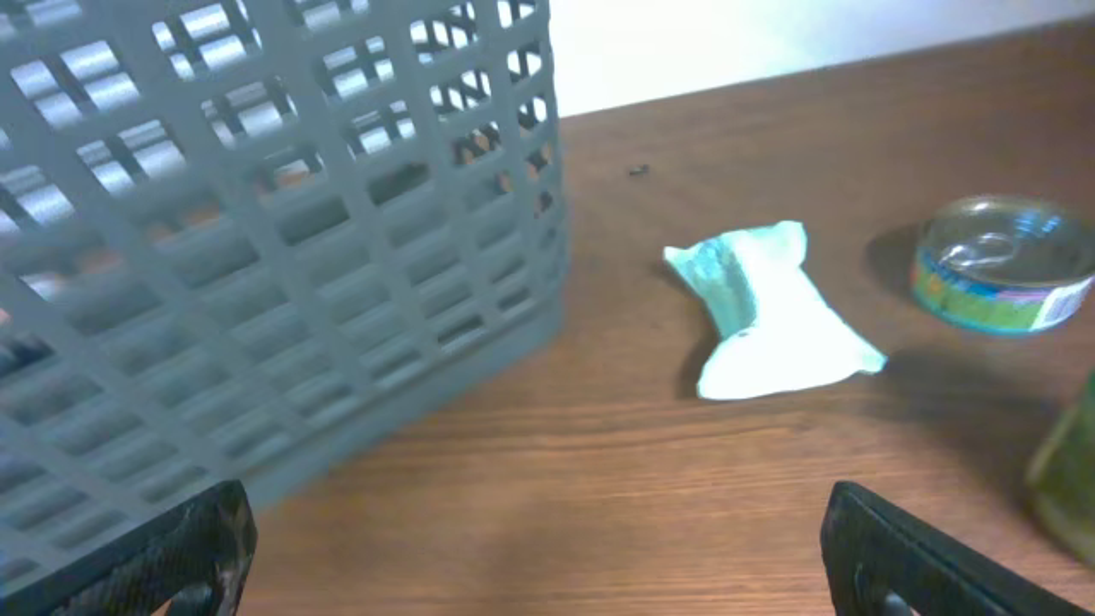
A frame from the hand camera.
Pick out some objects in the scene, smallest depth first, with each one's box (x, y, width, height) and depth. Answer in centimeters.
1. gray plastic basket: [0, 0, 566, 592]; 20.4 cm
2. tin can: [912, 195, 183, 139]; 27.6 cm

